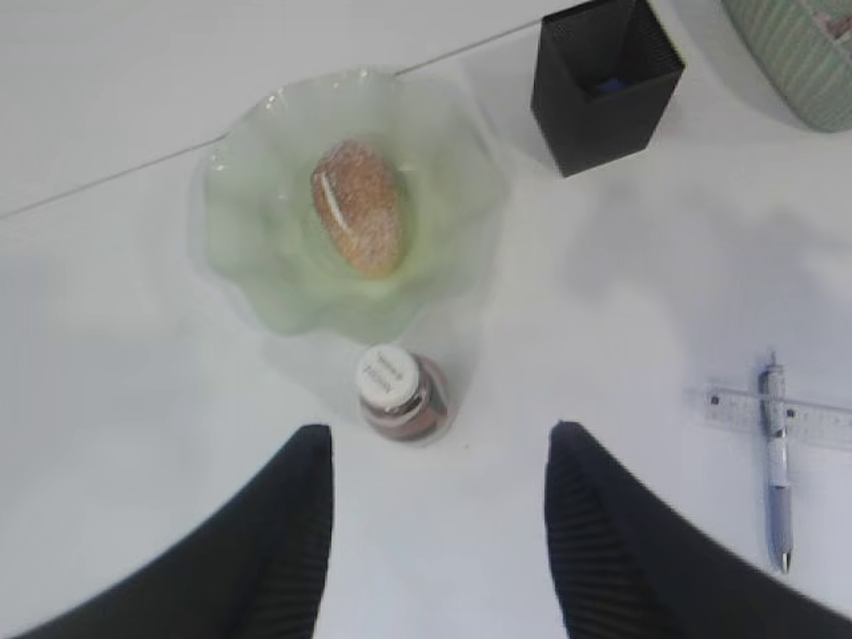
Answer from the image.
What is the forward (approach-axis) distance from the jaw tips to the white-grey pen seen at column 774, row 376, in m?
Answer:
Roughly 0.308 m
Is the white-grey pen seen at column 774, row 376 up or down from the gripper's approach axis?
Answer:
Down
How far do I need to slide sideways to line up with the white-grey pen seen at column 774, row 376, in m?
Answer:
Right by 0.235 m
